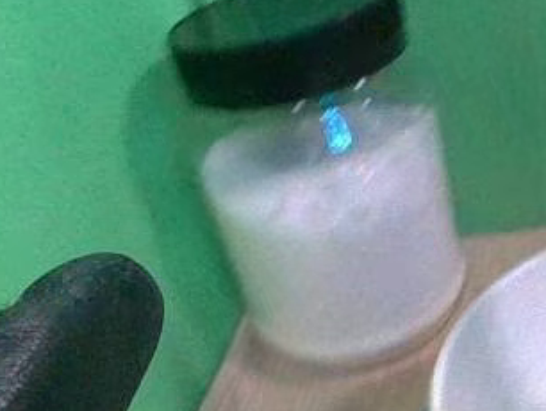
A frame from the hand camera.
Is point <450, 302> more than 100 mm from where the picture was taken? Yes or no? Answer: Yes
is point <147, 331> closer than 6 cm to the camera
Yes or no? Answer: No
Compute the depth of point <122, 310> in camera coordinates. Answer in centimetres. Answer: Approximately 8.7 cm
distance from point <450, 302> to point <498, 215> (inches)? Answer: Approximately 2.7 in
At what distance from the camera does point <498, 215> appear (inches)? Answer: Approximately 14.6 in
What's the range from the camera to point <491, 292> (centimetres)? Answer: Approximately 23.7 cm
